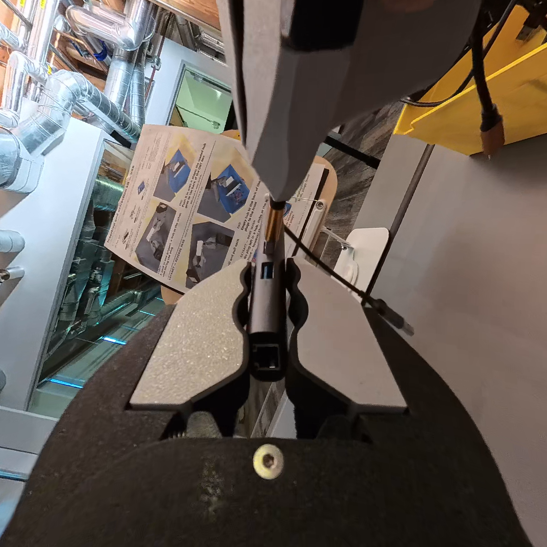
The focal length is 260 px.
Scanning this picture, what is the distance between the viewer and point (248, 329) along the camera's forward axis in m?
0.090

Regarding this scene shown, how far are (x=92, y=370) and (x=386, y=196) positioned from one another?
5.077 m

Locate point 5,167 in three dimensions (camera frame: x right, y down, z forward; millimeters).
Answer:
(-2079, -818, 2027)

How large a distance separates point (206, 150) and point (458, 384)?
1.595 ft

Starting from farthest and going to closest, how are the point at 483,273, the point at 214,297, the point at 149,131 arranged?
the point at 149,131, the point at 483,273, the point at 214,297

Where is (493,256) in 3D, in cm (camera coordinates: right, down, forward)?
(21.8, -1.6, 26.0)

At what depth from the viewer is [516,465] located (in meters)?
0.188

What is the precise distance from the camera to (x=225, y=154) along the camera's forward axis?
1.484 feet

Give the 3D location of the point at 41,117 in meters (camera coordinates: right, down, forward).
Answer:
(-1.871, -1.258, 2.121)

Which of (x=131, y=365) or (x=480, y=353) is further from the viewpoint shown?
(x=480, y=353)

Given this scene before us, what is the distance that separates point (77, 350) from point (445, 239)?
5.574 meters

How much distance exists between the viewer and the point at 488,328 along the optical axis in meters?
0.240

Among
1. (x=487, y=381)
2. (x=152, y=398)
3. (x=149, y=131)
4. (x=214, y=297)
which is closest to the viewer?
(x=152, y=398)

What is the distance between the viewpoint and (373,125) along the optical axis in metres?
2.778

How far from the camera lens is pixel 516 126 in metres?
0.255

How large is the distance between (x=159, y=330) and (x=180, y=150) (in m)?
0.491

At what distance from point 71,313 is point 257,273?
13.879 ft

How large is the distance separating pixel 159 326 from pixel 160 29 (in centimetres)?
472.6

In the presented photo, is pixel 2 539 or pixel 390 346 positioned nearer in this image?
pixel 2 539

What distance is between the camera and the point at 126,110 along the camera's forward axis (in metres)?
3.088

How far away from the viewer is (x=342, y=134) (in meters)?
3.899

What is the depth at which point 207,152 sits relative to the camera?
461mm
